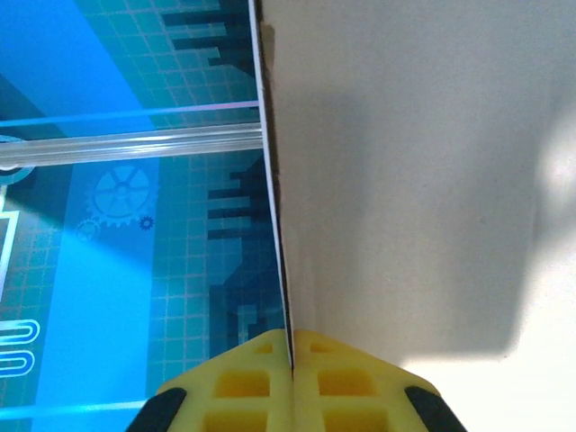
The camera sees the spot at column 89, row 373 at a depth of 61.1cm.
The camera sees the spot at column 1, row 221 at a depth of 71.6cm.
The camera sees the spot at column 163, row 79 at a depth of 60.5cm.
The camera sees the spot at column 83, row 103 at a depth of 65.1cm.
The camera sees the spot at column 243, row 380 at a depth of 7.2cm.
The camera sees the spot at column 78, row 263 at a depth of 68.0cm.
